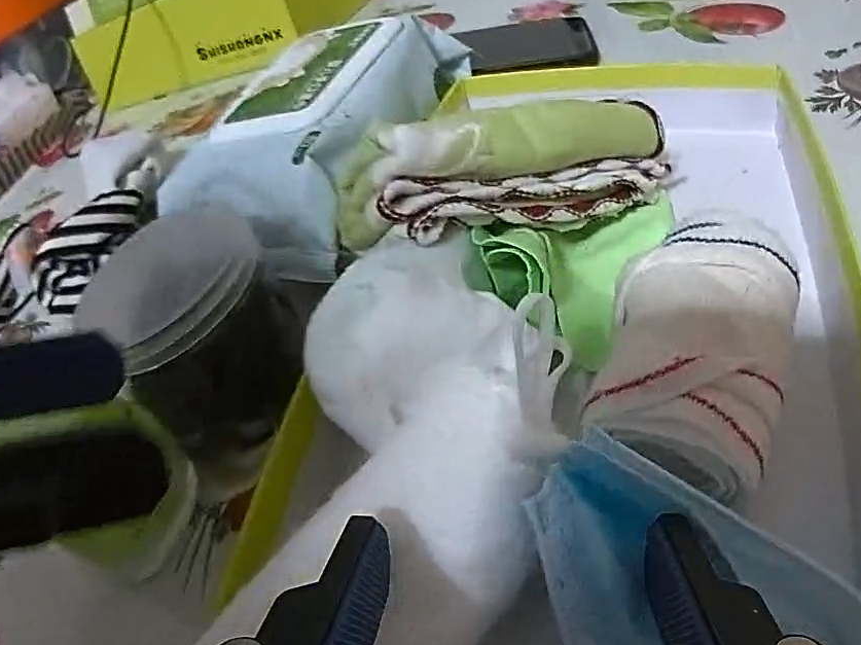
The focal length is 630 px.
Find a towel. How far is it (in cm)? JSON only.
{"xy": [694, 380], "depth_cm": 13.3}
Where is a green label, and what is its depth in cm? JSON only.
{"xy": [306, 87], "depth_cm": 23.3}
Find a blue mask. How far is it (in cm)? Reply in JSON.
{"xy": [592, 514], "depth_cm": 11.8}
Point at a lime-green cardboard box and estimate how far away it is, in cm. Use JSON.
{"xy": [237, 18], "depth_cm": 42.9}
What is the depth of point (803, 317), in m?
0.192
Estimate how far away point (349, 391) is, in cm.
15.4
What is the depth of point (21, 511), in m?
0.076
